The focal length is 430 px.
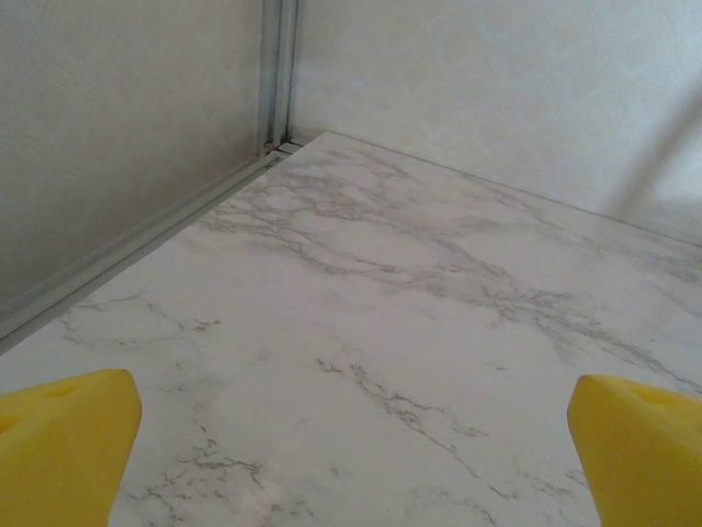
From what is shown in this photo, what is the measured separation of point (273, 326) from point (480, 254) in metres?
0.191

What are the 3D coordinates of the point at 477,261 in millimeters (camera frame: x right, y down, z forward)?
(104, 0, 349)

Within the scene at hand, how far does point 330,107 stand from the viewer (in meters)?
0.510

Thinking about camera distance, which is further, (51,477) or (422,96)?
(422,96)

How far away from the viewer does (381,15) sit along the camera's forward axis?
438 mm

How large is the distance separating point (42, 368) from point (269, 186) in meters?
0.234

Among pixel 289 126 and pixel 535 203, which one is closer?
pixel 535 203

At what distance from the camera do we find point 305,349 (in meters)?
0.248

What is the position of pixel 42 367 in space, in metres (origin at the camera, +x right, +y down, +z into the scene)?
(-0.153, 0.053, 0.212)

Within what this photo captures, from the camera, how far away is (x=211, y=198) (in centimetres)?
38.6

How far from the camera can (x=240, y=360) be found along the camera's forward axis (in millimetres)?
235

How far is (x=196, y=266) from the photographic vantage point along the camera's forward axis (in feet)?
0.953

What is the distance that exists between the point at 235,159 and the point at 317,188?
0.509ft

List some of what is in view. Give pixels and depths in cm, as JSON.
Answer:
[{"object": "metal strip", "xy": [143, 236], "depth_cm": 32.7}]

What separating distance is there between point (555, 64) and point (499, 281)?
228 millimetres

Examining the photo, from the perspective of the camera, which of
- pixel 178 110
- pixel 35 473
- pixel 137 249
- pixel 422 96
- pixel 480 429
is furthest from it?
pixel 422 96

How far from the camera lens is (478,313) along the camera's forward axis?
0.980 ft

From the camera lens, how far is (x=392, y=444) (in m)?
0.210
